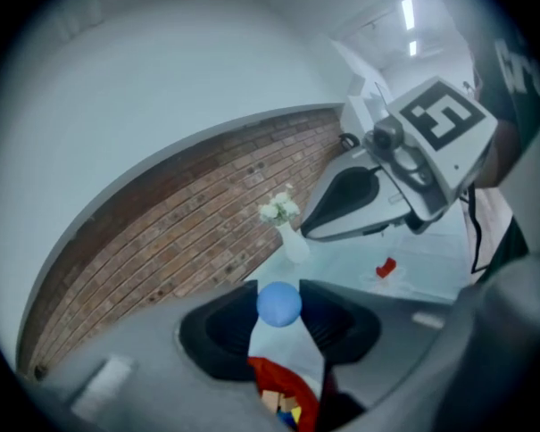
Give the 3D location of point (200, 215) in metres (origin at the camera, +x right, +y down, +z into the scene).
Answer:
(-0.322, -0.002, 0.584)

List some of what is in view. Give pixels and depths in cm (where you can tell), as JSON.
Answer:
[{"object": "blue block", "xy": [278, 305], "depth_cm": 8.4}, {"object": "red container", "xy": [284, 394]}, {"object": "small red block", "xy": [386, 268], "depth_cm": 31.6}]

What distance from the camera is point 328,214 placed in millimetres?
127

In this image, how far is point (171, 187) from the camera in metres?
0.517

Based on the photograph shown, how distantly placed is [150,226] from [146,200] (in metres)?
0.114

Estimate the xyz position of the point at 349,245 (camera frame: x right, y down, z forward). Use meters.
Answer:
(0.326, 0.124, 0.500)

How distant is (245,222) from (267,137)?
20.39 inches

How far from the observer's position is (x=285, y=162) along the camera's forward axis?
79.4 centimetres

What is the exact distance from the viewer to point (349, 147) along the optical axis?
3.121 ft

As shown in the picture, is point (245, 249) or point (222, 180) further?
point (245, 249)

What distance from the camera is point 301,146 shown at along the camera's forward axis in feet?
2.802

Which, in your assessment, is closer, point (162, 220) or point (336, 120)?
point (162, 220)

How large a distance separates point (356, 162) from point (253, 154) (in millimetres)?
665

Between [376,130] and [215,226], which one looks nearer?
[376,130]

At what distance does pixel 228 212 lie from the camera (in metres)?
0.647

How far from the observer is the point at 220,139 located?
1.981ft

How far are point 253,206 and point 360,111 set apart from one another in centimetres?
140.3

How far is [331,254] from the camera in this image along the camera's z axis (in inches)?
20.25
